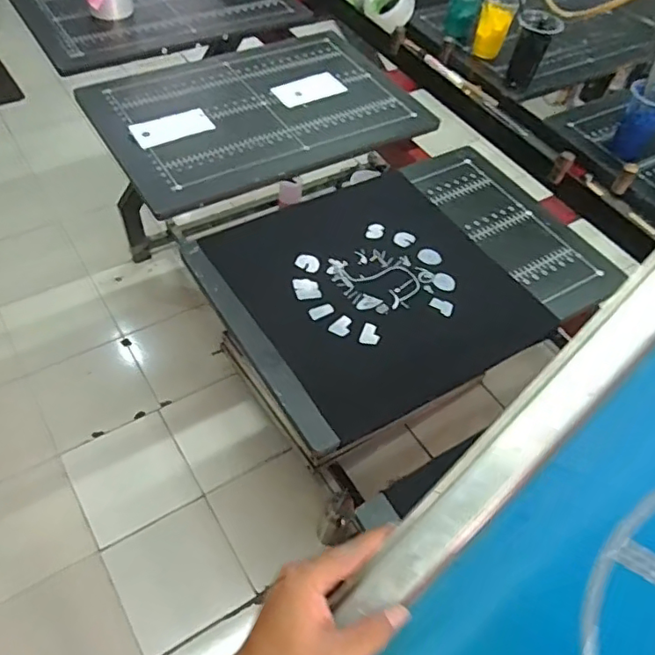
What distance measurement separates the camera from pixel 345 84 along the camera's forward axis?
1223 mm

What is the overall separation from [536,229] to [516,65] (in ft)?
1.717

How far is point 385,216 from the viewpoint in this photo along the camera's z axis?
955mm

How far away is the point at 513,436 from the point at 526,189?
0.794 m

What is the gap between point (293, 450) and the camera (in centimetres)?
154.4

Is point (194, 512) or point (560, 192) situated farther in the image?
point (194, 512)

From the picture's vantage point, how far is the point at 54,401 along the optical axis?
176.7cm

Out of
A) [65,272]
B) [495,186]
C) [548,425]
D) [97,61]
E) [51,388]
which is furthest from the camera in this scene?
[65,272]

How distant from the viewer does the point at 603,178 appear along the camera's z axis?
1.059m

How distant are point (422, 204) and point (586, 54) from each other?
2.621 ft

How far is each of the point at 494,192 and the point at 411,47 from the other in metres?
0.501

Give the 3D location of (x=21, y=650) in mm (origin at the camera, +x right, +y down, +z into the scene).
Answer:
(-740, 781, 1263)

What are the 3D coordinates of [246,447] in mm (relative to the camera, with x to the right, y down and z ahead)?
(-240, 358, 1605)

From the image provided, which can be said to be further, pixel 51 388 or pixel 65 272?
pixel 65 272

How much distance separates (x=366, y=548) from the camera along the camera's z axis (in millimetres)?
374

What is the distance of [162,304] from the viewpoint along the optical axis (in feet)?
6.675

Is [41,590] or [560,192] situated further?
[41,590]

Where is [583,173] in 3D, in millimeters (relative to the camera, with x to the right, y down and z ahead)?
(477, -285, 1072)

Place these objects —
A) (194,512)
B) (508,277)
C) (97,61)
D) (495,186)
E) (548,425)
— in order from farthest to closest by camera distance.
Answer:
(194,512) > (97,61) > (495,186) > (508,277) > (548,425)

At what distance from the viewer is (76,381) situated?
178.4 centimetres

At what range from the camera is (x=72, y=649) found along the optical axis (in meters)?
1.280

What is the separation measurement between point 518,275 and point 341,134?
45.4cm

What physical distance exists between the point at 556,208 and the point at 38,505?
1.466 m
